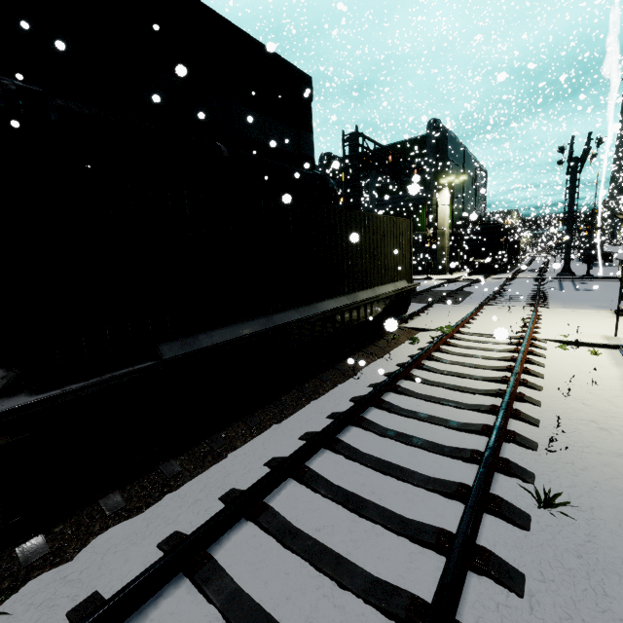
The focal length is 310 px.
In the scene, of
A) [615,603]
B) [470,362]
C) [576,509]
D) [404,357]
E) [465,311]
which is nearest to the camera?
[615,603]

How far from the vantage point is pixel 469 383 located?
669cm

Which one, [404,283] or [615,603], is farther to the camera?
[404,283]

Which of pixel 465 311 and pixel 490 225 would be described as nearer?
pixel 465 311

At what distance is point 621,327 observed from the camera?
9.95 meters

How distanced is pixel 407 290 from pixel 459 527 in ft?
34.3

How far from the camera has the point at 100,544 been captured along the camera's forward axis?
341 cm

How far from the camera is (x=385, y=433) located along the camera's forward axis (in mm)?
4926

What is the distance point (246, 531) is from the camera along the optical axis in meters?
3.32

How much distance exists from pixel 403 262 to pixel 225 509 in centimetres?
1091

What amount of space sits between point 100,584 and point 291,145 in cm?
1475

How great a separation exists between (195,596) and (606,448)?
5.56m

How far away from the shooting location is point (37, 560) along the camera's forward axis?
3234 mm

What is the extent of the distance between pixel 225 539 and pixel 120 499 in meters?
1.68

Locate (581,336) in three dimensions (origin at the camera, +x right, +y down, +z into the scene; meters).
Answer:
(8.06, 0.74, 9.29)

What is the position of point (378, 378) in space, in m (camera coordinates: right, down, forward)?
(1.54, 1.54, 7.20)

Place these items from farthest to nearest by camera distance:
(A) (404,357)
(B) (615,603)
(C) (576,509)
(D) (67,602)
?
(A) (404,357) > (C) (576,509) > (D) (67,602) > (B) (615,603)

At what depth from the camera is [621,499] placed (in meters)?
3.57

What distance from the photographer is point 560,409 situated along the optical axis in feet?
18.1

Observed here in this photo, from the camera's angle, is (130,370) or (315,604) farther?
(130,370)

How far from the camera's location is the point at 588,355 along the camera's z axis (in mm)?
8109

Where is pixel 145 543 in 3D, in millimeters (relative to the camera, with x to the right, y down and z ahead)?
(-1770, 2476, 3322)

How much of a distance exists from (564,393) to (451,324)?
18.9 ft
